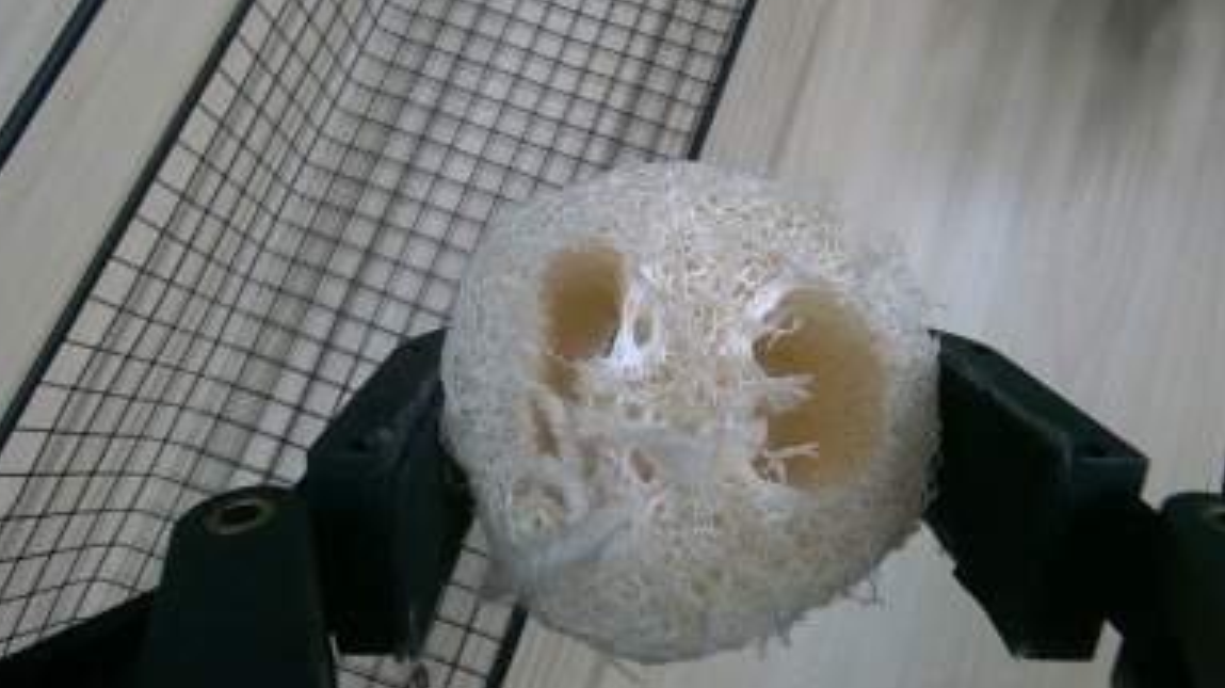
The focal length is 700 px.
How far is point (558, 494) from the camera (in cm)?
7.7
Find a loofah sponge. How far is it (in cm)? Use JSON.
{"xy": [689, 353], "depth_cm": 8.1}
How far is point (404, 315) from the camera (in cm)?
26.9
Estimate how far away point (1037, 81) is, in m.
0.305
